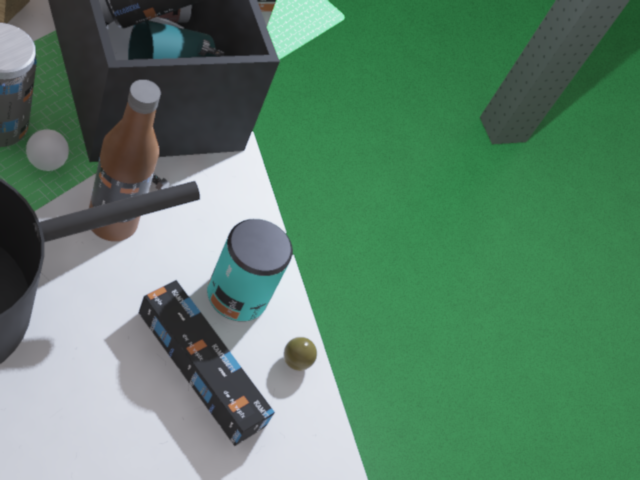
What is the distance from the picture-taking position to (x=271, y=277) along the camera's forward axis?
3.729ft

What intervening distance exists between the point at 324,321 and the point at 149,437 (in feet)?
3.83

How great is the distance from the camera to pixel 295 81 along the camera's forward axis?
2620 mm

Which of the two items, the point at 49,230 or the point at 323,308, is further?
the point at 323,308

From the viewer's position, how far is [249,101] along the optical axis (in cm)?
126.7

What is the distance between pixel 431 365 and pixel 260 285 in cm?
119.2

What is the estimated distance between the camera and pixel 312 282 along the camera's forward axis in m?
2.30

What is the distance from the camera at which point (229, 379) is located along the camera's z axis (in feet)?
3.69

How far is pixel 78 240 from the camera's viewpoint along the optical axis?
1.21m

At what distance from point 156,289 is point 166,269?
6.7 centimetres

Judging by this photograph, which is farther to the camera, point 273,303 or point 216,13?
point 216,13

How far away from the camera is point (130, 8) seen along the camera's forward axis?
4.024ft

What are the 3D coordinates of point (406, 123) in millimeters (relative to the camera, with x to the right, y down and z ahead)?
(217, -293, 2655)

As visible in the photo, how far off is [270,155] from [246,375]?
4.513ft

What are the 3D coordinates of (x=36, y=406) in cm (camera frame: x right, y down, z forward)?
(-29.1, 17.1, 108.5)

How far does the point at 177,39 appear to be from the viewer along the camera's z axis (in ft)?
4.18

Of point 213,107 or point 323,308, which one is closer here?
point 213,107

